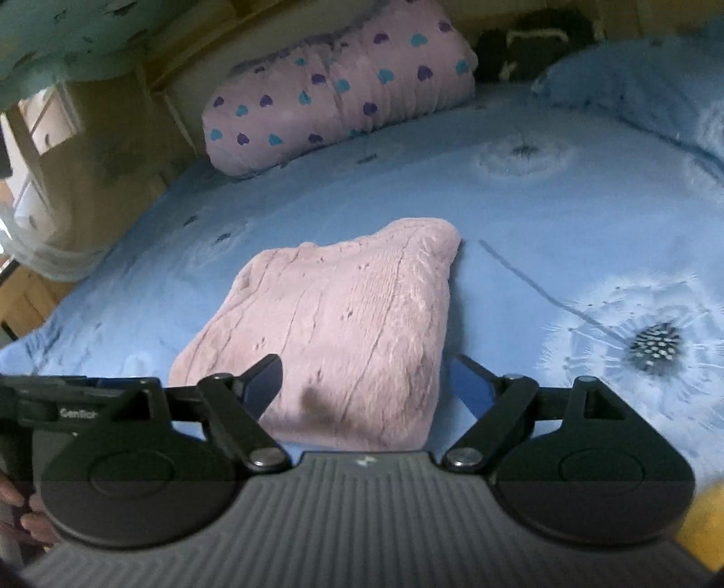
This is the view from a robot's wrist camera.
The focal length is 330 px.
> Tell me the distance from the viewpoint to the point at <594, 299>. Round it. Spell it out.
Twenty-one centimetres
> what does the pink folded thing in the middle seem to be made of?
soft knitted fabric
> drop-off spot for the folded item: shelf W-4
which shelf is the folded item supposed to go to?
it should go to shelf W-4.
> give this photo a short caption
gripper facing a folded knit on a bed
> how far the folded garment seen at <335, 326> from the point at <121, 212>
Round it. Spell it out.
One hundred forty-four centimetres
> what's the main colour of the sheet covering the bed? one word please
blue
